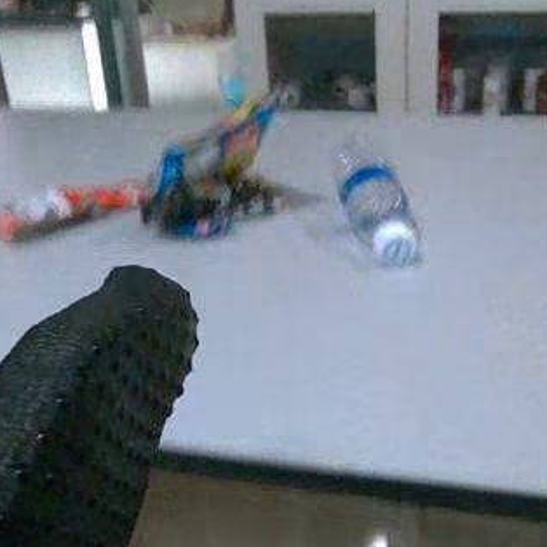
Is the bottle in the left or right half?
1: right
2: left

1

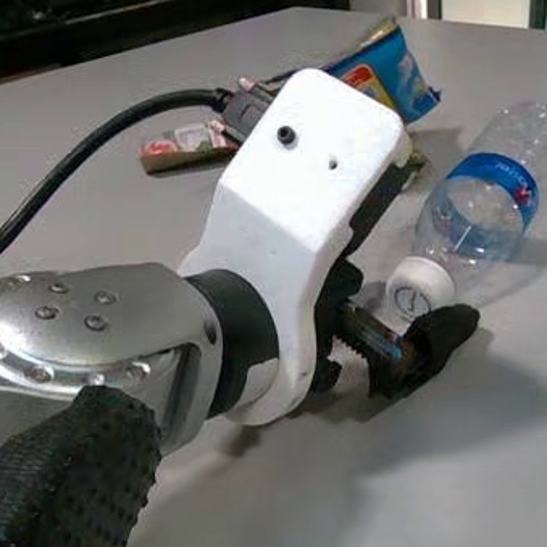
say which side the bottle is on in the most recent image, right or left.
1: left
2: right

2

